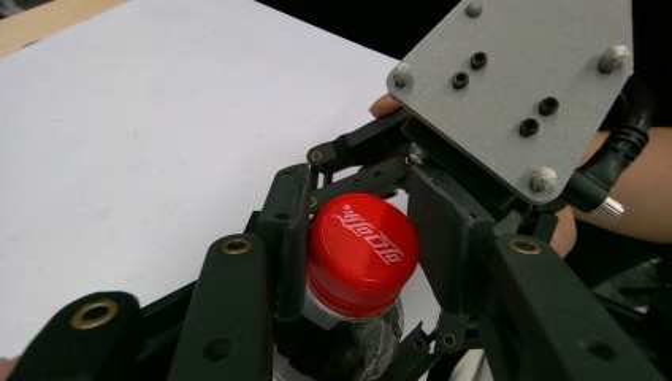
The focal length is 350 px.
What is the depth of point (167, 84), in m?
0.373
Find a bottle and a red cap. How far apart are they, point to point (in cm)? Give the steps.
Bottle: pixel (351, 223), depth ≈ 9.6 cm
Red cap: pixel (362, 245), depth ≈ 9.2 cm
Gap in the image plane ≈ 0.6 cm
Depth gap = 9.6 - 9.2 = 0.4 cm
Total distance = √(gap in the image plane² + depth gap²) = √(0.6² + 0.4²) = 0.7 cm
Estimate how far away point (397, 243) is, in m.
0.094
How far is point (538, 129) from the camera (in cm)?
10.5
